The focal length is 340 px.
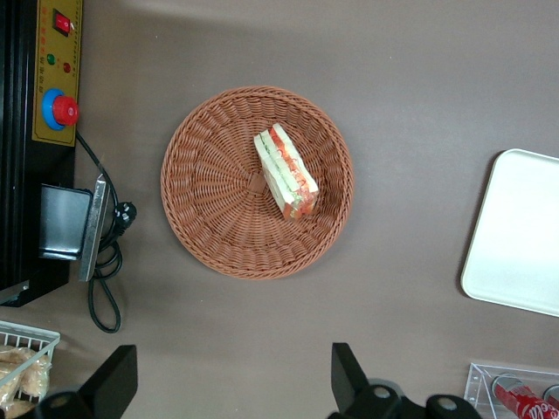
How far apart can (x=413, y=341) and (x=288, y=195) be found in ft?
1.149

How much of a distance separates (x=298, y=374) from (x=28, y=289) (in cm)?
43.7

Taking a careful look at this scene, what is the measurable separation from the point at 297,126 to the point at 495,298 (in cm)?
45.4

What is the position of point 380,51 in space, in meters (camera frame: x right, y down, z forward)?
(0.162, -0.267, 0.554)

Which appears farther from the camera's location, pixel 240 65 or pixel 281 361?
pixel 281 361

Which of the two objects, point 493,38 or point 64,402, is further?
point 493,38

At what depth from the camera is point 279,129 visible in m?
0.520

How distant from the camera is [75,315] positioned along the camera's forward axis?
0.576 meters

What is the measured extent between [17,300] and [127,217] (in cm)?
17.7

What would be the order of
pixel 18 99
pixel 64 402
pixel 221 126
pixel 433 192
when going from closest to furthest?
1. pixel 64 402
2. pixel 18 99
3. pixel 221 126
4. pixel 433 192

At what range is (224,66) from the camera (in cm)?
55.0

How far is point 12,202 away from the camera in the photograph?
0.421m

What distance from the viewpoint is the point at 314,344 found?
58.8cm

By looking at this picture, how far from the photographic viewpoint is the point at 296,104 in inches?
19.81

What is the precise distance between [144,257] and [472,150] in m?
0.582

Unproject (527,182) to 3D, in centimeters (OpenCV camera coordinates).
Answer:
(41.8, -5.5, 57.4)

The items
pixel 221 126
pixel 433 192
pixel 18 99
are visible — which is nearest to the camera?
pixel 18 99

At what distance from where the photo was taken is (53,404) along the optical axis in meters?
0.097

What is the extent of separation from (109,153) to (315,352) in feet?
1.590

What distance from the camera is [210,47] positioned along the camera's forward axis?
0.547 metres

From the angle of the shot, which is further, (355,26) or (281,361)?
(281,361)

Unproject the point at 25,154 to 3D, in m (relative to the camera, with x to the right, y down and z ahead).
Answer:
(-0.323, -0.075, 0.424)

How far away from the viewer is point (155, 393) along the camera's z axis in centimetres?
59.0
